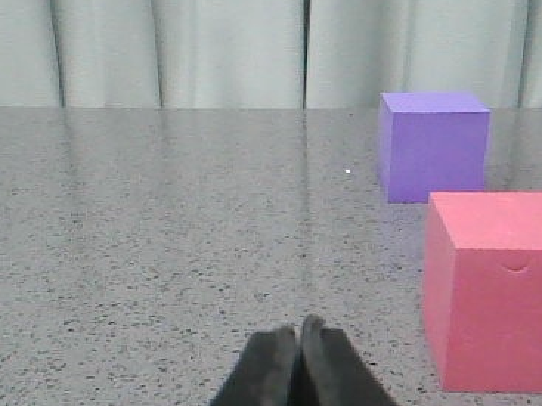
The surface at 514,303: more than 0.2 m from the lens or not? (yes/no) yes
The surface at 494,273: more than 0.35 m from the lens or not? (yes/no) no
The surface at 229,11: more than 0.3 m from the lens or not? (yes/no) yes
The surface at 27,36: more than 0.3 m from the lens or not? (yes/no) yes
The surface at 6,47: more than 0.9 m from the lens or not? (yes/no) no
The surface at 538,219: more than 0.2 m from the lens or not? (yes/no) yes
